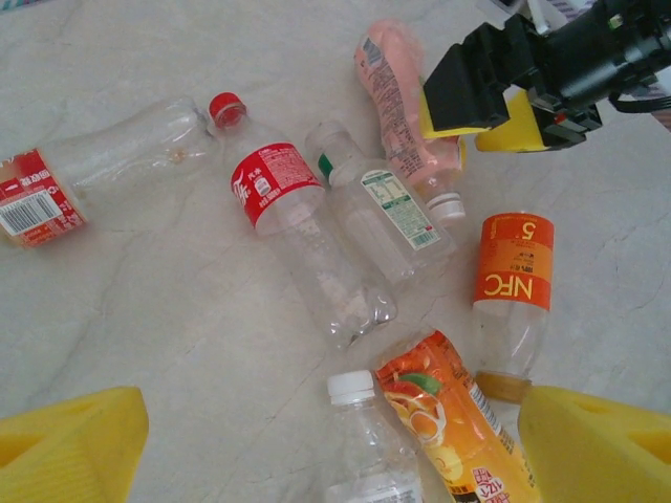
Q: After a horizontal flip of this photo, the orange NFC label seen at [511, 287] would be on which side of the gripper: right or left?
A: left
Q: Would a rightward swipe starting at the white cap seen at [351, 388], as seen by the camera, head toward the orange NFC label seen at [511, 287]?
A: yes
